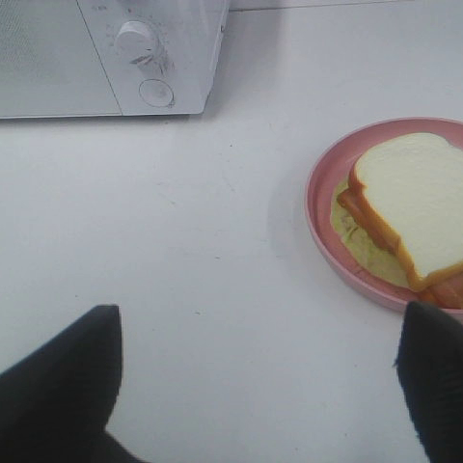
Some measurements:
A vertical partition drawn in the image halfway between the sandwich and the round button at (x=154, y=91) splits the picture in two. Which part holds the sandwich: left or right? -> right
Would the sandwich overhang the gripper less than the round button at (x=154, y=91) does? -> no
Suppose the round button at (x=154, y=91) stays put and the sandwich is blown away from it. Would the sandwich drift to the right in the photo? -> yes
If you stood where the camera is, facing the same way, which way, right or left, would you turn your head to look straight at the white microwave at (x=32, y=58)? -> left
